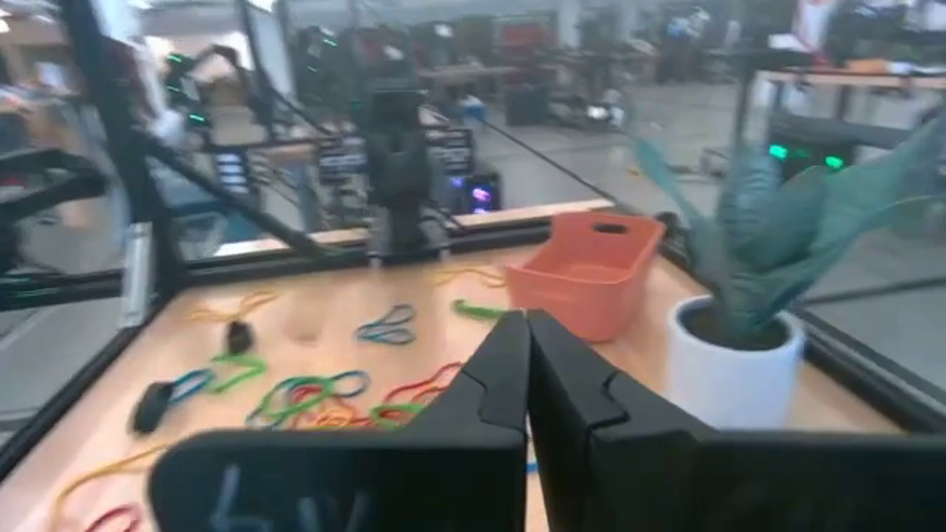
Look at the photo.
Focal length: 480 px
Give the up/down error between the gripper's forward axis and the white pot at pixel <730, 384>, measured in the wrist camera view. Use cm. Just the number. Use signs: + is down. +16.6
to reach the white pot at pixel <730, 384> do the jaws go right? yes
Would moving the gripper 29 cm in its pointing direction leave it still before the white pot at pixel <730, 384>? no
